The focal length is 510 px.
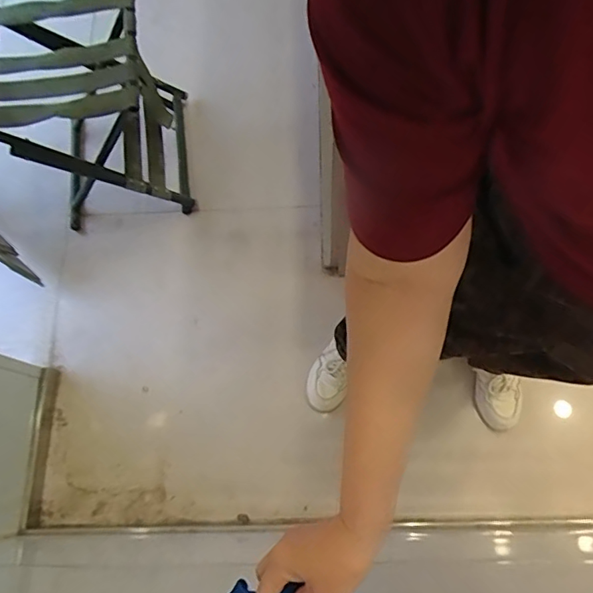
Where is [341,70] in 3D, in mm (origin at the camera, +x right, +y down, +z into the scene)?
(22, -108, 242)

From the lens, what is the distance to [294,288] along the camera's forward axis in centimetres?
120.1

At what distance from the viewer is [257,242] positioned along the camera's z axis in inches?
47.70

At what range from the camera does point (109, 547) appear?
1014 millimetres

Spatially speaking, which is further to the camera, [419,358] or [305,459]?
[305,459]

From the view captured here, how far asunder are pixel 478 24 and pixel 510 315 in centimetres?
40.7

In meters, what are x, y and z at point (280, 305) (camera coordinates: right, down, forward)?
(-0.037, 0.022, 1.193)

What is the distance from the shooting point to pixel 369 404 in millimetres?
379

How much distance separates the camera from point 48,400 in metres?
1.109

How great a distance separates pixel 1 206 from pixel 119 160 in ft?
1.032

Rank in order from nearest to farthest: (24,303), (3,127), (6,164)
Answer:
1. (3,127)
2. (6,164)
3. (24,303)

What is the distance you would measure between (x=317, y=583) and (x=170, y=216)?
0.974 metres

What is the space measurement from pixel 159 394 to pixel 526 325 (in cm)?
84.7

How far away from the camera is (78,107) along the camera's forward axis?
997 millimetres

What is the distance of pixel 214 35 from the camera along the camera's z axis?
4.857ft

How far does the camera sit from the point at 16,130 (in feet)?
3.278

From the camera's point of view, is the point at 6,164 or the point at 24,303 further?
the point at 24,303

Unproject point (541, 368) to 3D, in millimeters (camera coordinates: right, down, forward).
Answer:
(386, 114, 790)

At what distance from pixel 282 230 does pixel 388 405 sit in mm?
868

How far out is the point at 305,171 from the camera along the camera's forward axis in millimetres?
1226

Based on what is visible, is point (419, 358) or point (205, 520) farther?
point (205, 520)

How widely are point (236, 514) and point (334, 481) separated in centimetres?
21.8

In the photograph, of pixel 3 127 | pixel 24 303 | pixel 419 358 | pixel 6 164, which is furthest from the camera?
pixel 24 303
